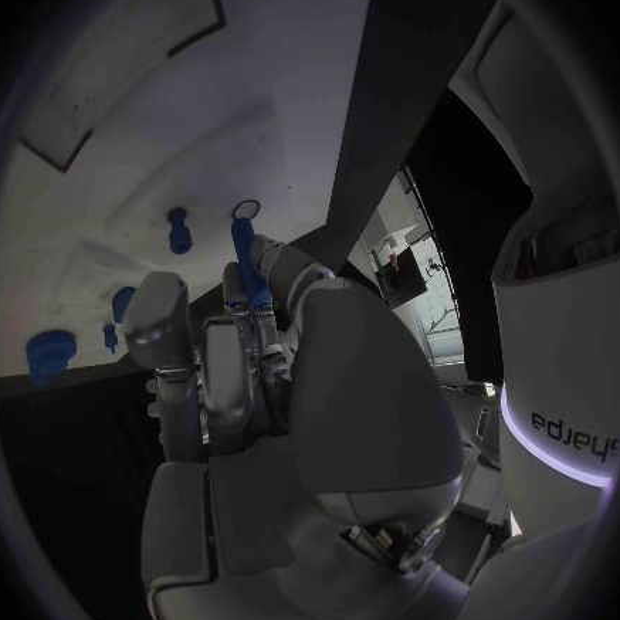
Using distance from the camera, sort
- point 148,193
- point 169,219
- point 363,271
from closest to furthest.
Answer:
1. point 148,193
2. point 169,219
3. point 363,271

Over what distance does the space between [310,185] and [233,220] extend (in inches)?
2.73

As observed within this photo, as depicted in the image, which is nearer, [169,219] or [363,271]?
[169,219]

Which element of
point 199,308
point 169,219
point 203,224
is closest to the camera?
point 169,219

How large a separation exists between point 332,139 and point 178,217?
11.1 centimetres

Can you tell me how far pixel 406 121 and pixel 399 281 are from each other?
5.484 feet

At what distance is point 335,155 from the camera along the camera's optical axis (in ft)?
0.443

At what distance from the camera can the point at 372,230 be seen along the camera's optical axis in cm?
148.2

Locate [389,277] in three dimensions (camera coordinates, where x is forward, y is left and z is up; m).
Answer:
(1.681, -0.732, 0.245)

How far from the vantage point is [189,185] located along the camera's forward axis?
0.277 ft

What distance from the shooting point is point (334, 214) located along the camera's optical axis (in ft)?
0.769

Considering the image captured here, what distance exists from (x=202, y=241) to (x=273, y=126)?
0.089m

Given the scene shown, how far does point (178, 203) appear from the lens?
3.51 inches

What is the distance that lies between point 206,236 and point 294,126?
89 millimetres

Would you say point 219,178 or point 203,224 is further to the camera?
point 203,224

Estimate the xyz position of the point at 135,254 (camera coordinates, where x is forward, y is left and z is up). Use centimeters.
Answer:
(9.6, 11.8, 3.2)

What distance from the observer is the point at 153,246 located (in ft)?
0.338

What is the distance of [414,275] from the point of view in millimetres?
1527

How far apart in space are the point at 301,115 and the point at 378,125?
73 millimetres

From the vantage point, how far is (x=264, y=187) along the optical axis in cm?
12.3

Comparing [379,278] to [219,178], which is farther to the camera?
[379,278]

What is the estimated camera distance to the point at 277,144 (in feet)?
0.317

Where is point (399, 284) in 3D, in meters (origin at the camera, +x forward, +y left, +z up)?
(1.635, -0.811, 0.191)
